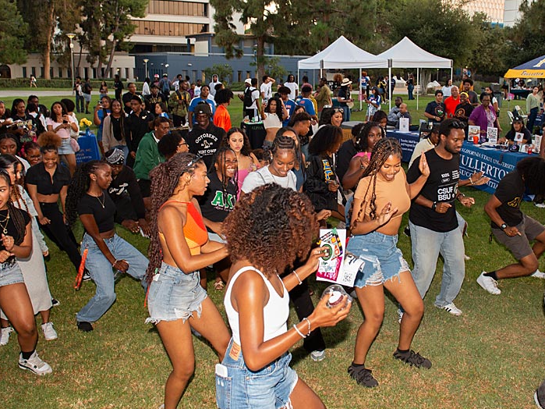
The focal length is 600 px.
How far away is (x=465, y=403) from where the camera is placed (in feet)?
15.4

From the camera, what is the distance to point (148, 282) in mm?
4316

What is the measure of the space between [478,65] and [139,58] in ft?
133

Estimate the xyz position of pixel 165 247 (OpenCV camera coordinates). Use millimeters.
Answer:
(-697, 278, 3969)

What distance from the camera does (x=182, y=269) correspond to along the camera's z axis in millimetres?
3857

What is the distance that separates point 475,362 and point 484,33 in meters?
52.5

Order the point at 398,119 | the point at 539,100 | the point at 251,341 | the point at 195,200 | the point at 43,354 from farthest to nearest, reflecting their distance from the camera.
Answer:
the point at 539,100
the point at 398,119
the point at 43,354
the point at 195,200
the point at 251,341

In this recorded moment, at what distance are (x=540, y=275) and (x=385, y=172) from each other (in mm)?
3635

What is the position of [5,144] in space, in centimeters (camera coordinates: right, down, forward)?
(-351, -79, 809)

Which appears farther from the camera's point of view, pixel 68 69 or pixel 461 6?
pixel 68 69

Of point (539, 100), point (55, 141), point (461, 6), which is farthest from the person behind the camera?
point (461, 6)

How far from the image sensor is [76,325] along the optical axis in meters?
6.40

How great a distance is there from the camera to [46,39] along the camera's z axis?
62002 mm

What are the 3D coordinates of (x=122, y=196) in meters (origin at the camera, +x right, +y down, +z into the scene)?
(-1.78, -0.10, 7.22)

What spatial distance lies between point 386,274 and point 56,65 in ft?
251

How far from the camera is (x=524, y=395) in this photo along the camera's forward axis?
4761 millimetres

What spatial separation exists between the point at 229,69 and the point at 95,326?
45.6 metres

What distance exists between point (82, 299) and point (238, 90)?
48903mm

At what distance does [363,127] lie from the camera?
22.8ft

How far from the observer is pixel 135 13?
210 ft

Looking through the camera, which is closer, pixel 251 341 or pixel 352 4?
pixel 251 341

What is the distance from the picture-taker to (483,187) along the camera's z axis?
482 inches

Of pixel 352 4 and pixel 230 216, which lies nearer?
pixel 230 216
